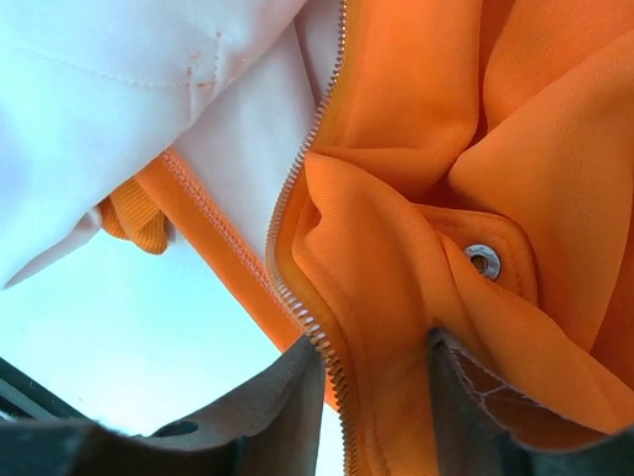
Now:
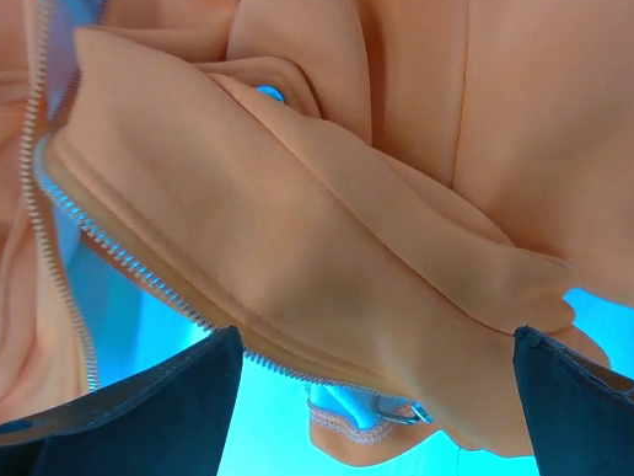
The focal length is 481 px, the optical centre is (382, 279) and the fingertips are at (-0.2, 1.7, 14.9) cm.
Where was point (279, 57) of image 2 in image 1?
[510, 221]
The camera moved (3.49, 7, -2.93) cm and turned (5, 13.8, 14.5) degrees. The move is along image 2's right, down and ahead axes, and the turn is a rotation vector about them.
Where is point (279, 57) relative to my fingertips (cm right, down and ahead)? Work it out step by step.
Match in image 1: (510, 221)
Lens distortion: small
With the camera's turn undone = (510, 221) rotated by (-5, -13.8, -14.5) degrees = (379, 249)
Shift in y = 249 - 57 = 192 px
Pixels from centre = 249 - 279 = -30 px
Depth = (focal length · move down - pixels from centre · move ahead) / shift = (481 · 7 - (-30) · (-2.93)) / 192 = (3367 - 87.9) / 192 = 3279.1 / 192 = 17.1 cm
Right of the camera = (x - centre x) · depth / focal length = (279 - 382) · 17.1 / 481 = -3.7 cm
Down from the camera = (y - centre y) · depth / focal length = (57 - 279) · 17.1 / 481 = -7.9 cm
Offset = (right, down, depth) - fingertips = (-3.7, -7.9, 17.1) - (-0.2, 1.7, 14.9) = (-3.5, -9.6, 2.2) cm
Would closing now pinch that exact spot? no
